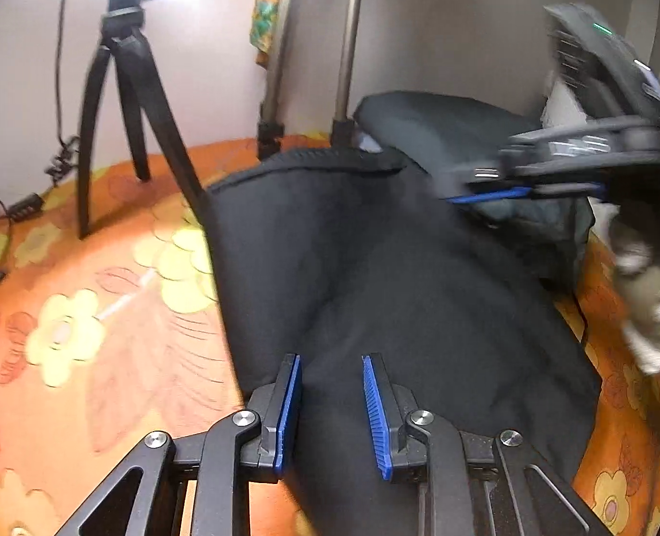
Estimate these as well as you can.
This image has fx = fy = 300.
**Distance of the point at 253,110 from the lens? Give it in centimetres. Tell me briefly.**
Depth: 31.5 centimeters.

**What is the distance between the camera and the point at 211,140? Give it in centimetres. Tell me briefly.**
That's 32.1 centimeters.

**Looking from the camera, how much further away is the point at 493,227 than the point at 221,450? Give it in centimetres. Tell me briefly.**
It's 13.1 centimeters deeper.

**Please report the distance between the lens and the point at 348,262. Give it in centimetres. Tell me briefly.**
16.2 centimeters or so.

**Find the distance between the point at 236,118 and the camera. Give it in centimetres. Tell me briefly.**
Estimated at 31.5 centimeters.

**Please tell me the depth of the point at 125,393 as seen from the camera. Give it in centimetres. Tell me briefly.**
Approximately 12.4 centimeters.

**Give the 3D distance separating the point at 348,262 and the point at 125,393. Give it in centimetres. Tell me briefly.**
Estimated: 14.9 centimeters.

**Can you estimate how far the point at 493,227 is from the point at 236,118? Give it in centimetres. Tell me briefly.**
Approximately 30.4 centimeters.

